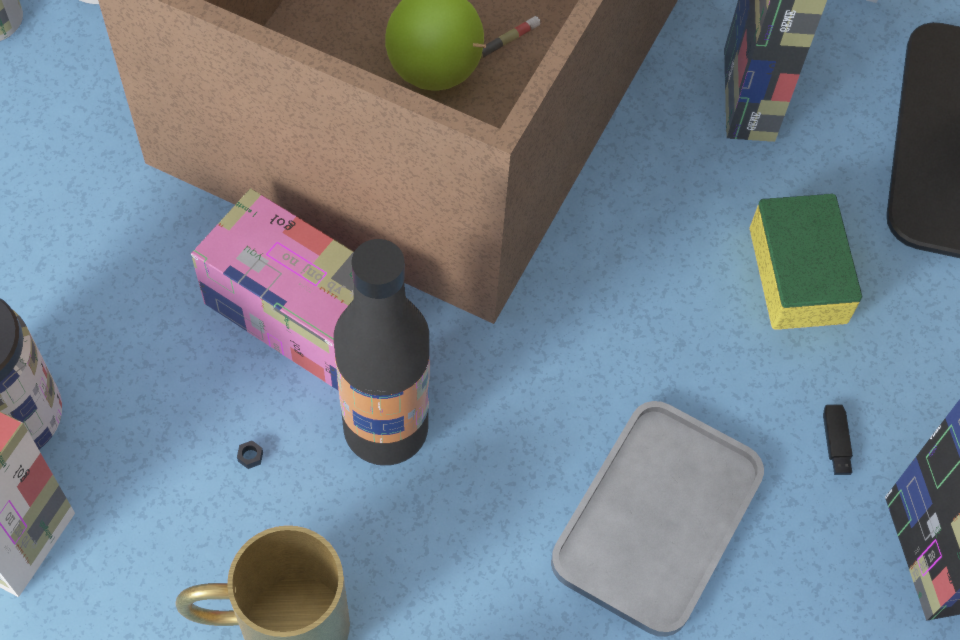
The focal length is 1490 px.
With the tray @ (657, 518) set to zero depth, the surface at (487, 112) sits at 0.154 metres.
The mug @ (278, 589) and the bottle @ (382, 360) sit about 0.191 metres from each other.
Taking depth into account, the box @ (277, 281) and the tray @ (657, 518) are 0.307 metres apart.
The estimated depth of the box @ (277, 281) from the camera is 1.018 metres.
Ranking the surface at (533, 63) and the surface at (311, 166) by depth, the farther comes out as the surface at (533, 63).
